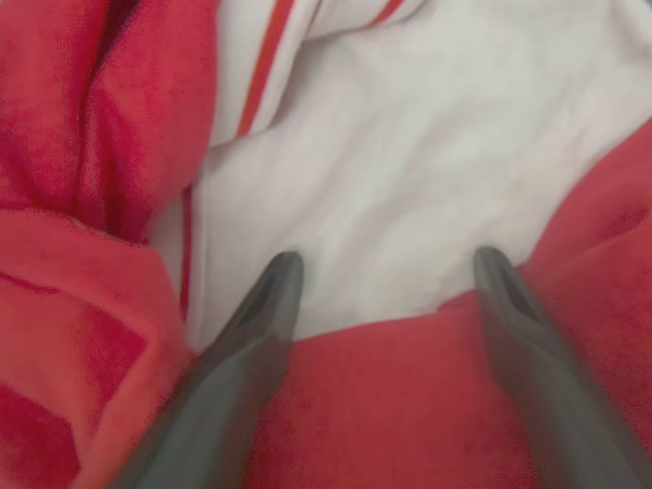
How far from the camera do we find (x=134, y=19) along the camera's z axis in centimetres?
10.5

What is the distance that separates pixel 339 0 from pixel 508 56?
0.043 metres

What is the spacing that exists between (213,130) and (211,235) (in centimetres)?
2.6

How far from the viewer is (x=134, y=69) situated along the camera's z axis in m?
0.103

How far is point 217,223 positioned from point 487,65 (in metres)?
0.078

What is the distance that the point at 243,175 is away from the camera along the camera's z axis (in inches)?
4.56

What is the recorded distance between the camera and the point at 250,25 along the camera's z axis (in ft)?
0.344

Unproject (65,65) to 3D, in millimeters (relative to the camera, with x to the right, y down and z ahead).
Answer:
(-55, -38, 101)

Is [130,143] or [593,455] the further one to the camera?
[130,143]

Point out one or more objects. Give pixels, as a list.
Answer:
- white sleeve (413,166)

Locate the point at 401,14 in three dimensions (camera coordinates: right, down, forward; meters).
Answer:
(0.018, -0.057, 0.104)

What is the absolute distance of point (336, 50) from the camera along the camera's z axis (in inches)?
4.37

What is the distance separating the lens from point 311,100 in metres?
0.112

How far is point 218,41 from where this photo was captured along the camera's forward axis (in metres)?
0.106

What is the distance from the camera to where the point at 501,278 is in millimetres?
87

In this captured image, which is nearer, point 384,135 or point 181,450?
point 181,450

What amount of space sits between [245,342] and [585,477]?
5.8 centimetres
